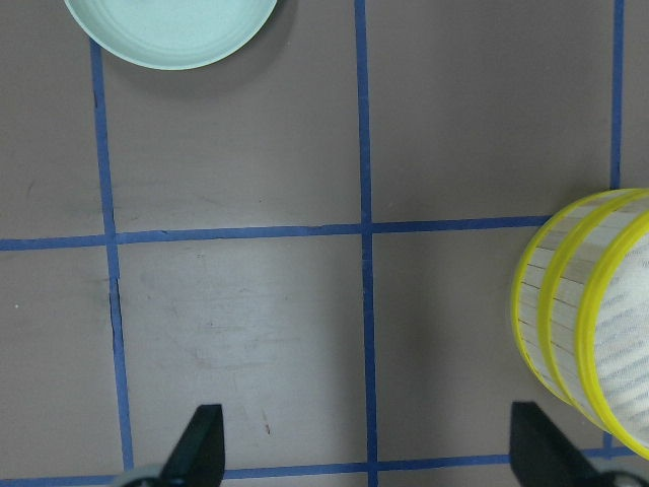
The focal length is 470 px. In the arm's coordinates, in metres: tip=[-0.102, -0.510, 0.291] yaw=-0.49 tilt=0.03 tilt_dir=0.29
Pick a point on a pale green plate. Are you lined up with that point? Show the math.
Pale green plate: pixel (160, 35)
Going straight down, the gripper lands at: (333, 280)
Offset right in the image ≈ -0.154 m
Offset up in the image ≈ 0.226 m
Image right, in the arm's axes = (cos(yaw), sin(yaw)) = (cos(-0.49), sin(-0.49)) = (0.882, -0.471)
Image up, in the arm's axes = (-sin(yaw), cos(yaw)) = (0.471, 0.882)
Move = offset right · image right + offset up · image up = -0.154 · (0.882, -0.471) + 0.226 · (0.471, 0.882) = (-0.029, 0.272) m
Goal = tip + move = (-0.102, -0.510) + (-0.029, 0.272) = (-0.131, -0.238) m
Distance to move = √((-0.029)² + 0.272²) = 0.274 m
Lined up (within 0.02 m)? 0.274 ≥ 0.02, so no
